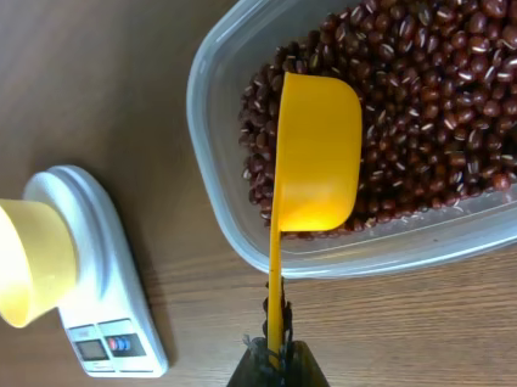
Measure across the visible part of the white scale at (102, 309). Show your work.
Physical size ~ 21.7 cm
Edge pixels: (55, 166), (126, 376)
Apparent size = sqrt((126 - 55)**2 + (376 - 166)**2) = 222 px
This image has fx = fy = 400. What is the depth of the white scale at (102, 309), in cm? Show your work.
Depth = focal length * physical size / apparent size = 400 * 21.7 / 222 = 39.1 cm
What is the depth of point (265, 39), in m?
0.175
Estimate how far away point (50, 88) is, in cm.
41.7
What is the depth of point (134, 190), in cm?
35.5
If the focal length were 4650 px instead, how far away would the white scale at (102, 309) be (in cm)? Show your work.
Depth = focal length * physical size / apparent size = 4650 * 21.7 / 222 = 454.5 cm
